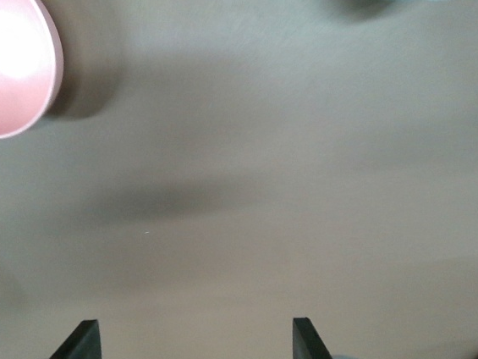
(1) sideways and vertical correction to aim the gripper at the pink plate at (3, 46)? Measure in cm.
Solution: Left: 17.6 cm and up: 18.2 cm.
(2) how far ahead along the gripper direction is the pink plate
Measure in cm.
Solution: Roughly 14.2 cm.
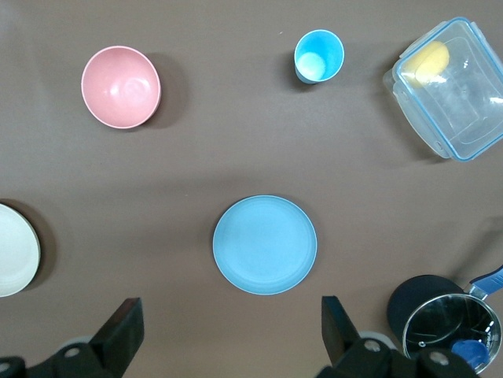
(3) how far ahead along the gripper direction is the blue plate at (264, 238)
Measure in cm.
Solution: Roughly 43.3 cm.
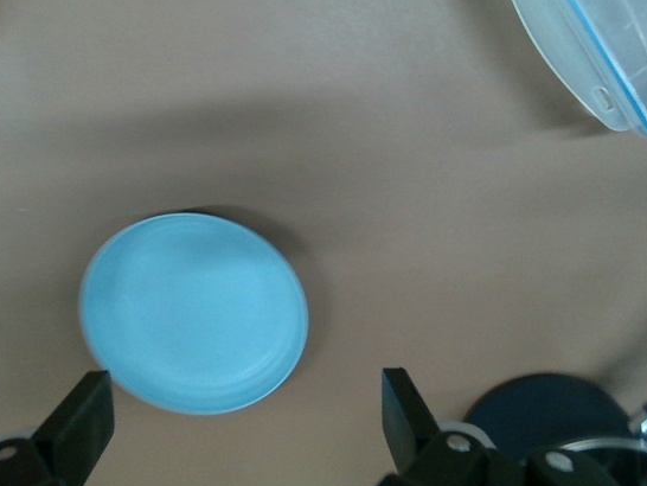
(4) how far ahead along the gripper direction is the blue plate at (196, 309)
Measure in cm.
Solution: Roughly 25.5 cm.
